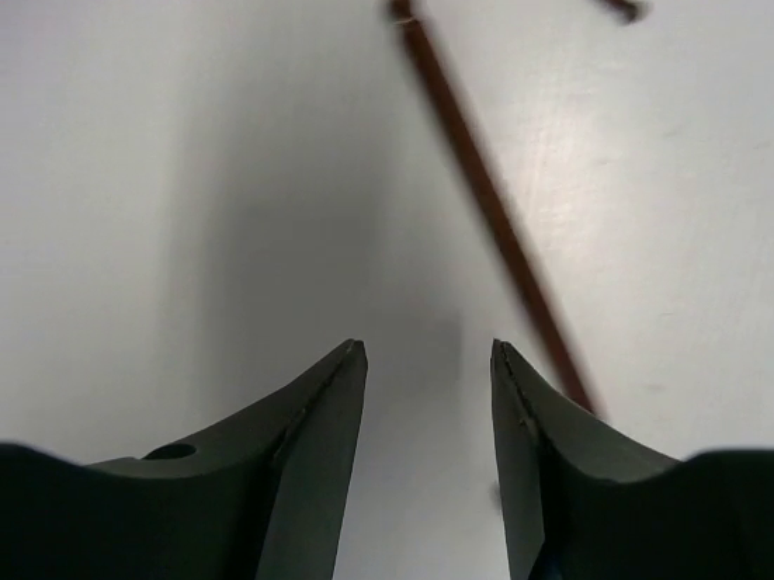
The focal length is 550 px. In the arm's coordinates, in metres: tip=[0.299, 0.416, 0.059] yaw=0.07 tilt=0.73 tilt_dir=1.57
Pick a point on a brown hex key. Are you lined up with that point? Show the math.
Brown hex key: at (403, 4)
Going straight down, the gripper lands at: (424, 323)
Offset right in the picture ≈ -0.006 m
Offset up in the picture ≈ 0.101 m
Picture right, in the arm's axes = (cos(yaw), sin(yaw)) = (cos(0.07), sin(0.07)) = (0.998, 0.070)
Picture up, in the arm's axes = (-sin(yaw), cos(yaw)) = (-0.070, 0.998)
Move = offset right · picture right + offset up · picture up = -0.006 · (0.998, 0.070) + 0.101 · (-0.070, 0.998) = (-0.013, 0.100) m
New position = tip + move = (0.299, 0.416) + (-0.013, 0.100) = (0.286, 0.516) m
Distance to move = √((-0.013)² + 0.100²) = 0.101 m
Lined up (within 0.02 m)? 0.101 ≥ 0.02, so no
